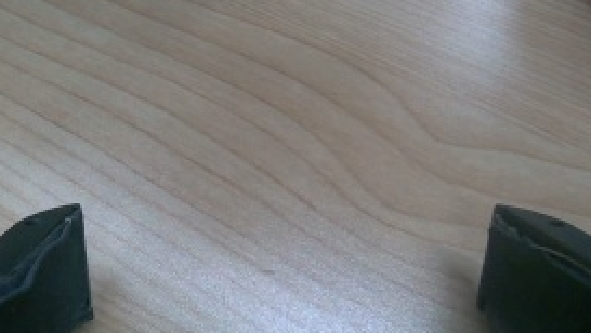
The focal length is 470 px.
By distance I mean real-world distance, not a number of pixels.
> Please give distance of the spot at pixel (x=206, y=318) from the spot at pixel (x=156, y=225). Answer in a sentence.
The distance separating the spot at pixel (x=206, y=318) and the spot at pixel (x=156, y=225) is roughly 1 inch.
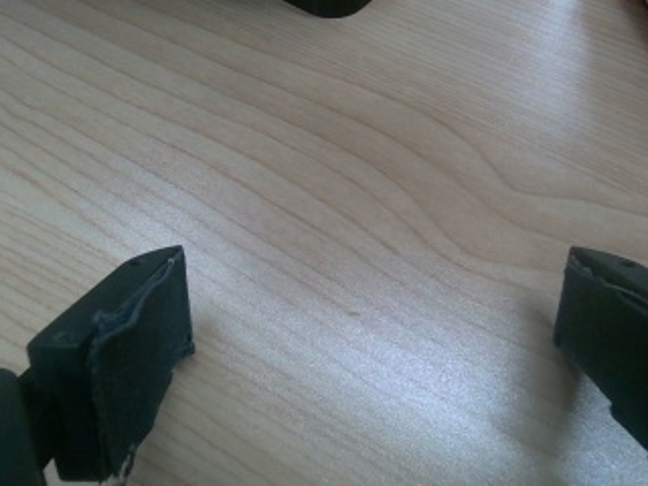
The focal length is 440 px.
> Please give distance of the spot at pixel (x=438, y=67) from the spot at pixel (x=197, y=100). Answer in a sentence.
The distance separating the spot at pixel (x=438, y=67) and the spot at pixel (x=197, y=100) is roughly 3 inches.
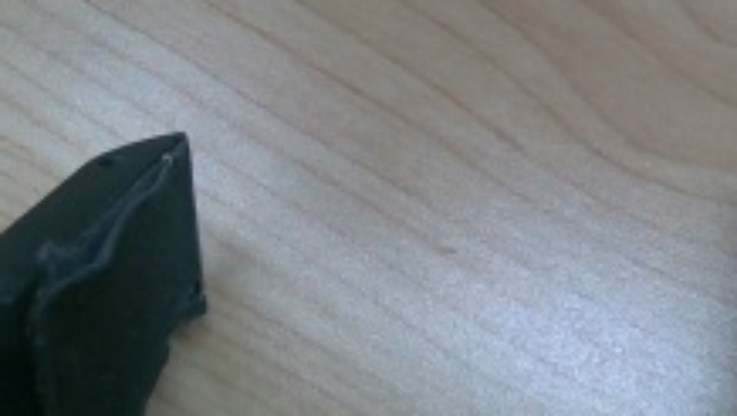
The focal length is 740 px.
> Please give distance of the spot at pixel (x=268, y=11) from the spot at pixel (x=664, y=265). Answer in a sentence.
The distance separating the spot at pixel (x=268, y=11) and the spot at pixel (x=664, y=265) is roughly 3 inches.
